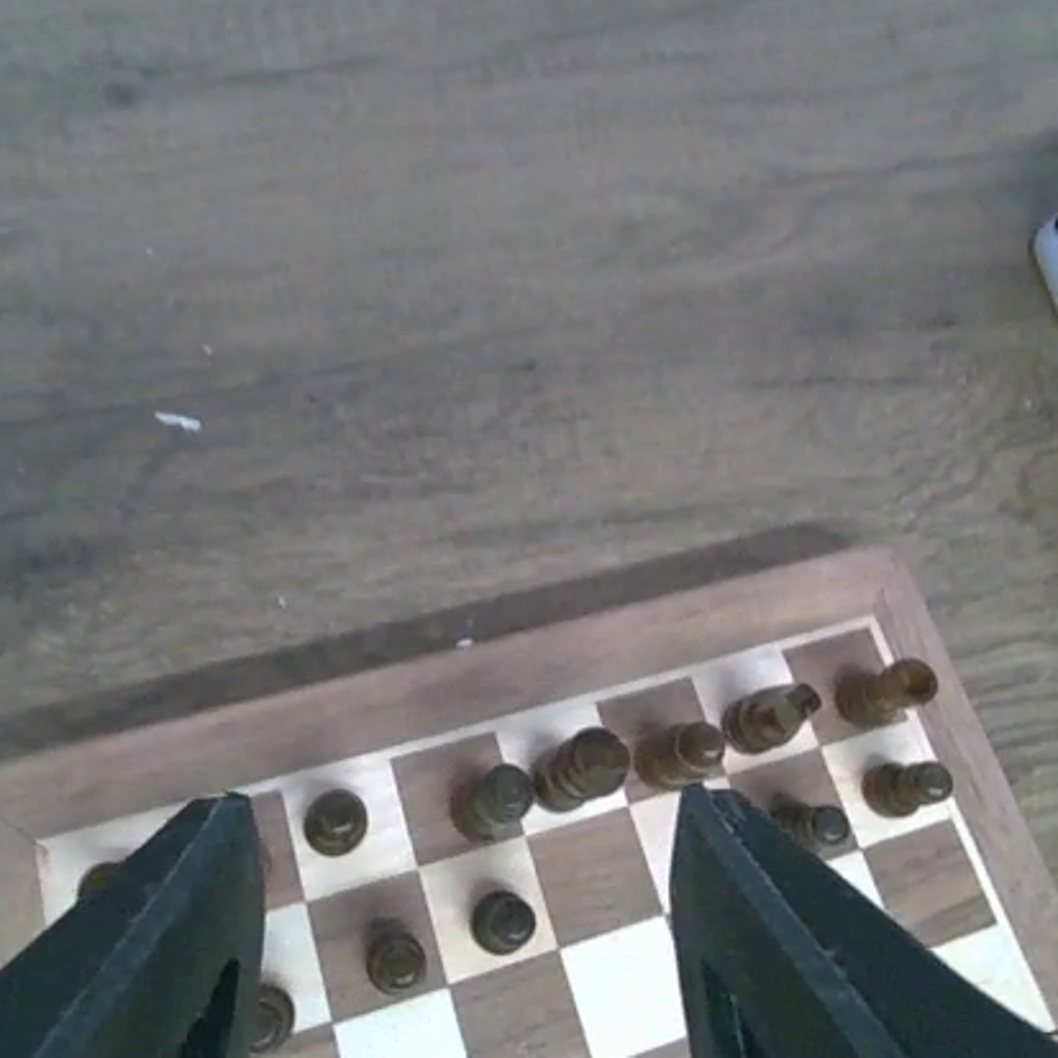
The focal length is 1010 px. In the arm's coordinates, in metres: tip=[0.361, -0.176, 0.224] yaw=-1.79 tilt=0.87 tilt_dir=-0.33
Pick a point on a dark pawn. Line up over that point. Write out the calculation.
Dark pawn: pixel (500, 920)
Where the gripper would land: (387, 914)
Gap right in the picture: about 0.028 m
Gap up in the picture: about -0.002 m
Picture right, in the arm's axes = (cos(yaw), sin(yaw)) = (cos(-1.79), sin(-1.79)) = (-0.217, -0.976)
Picture up, in the arm's axes = (-sin(yaw), cos(yaw)) = (0.976, -0.217)
Move = gap right * picture right + gap up * picture up = 0.028 * (-0.217, -0.976) + (-0.002) * (0.976, -0.217) = (-0.008, -0.027) m
Target = tip + move = (0.361, -0.176) + (-0.008, -0.027) = (0.353, -0.203) m
Distance to move = sqrt((-0.008)^2 + (-0.027)^2) = 0.028 m
Lined up before moving (within 0.02 m)? 0.028 >= 0.02, so no
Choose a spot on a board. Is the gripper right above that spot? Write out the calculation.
Board: pixel (575, 1015)
Where the gripper would land: (387, 914)
Gap right in the picture: about 0.049 m
Gap up in the picture: about -0.025 m
Picture right, in the arm's axes = (cos(yaw), sin(yaw)) = (cos(-1.79), sin(-1.79)) = (-0.217, -0.976)
Picture up, in the arm's axes = (-sin(yaw), cos(yaw)) = (0.976, -0.217)
Move = gap right * picture right + gap up * picture up = 0.049 * (-0.217, -0.976) + (-0.025) * (0.976, -0.217) = (-0.035, -0.042) m
Target = tip + move = (0.361, -0.176) + (-0.035, -0.042) = (0.326, -0.218) m
Distance to move = sqrt((-0.035)^2 + (-0.042)^2) = 0.055 m
Lined up (within 0.02 m)? 0.055 >= 0.02, so no
